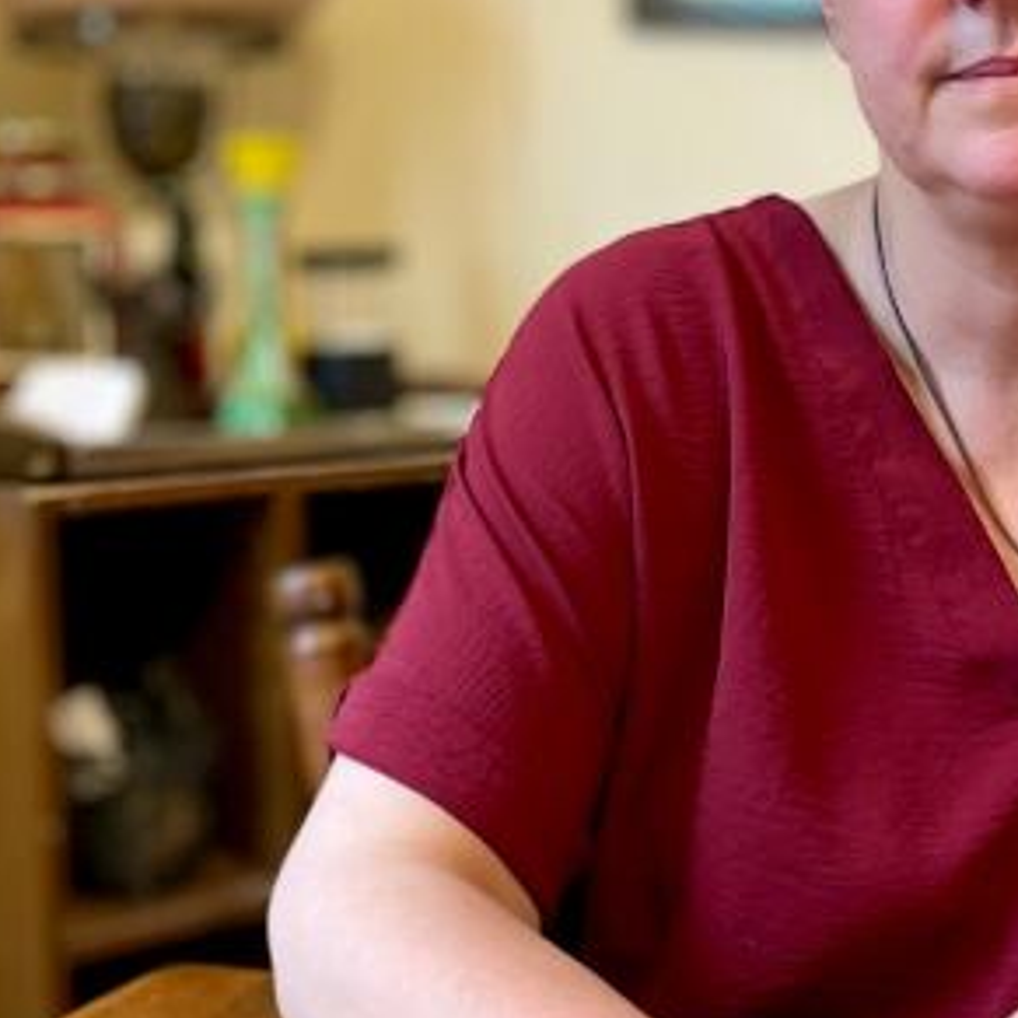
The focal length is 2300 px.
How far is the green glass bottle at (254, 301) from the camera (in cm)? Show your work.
Opposite edges: (258, 129), (256, 436)
Physical size ≈ 29.0 cm
Apparent size = √((258 − 256)² + (436 − 129)²) = 307 px
Depth = focal length × physical size ÷ apparent size = 2300 × 29.0 ÷ 307 = 217.3 cm
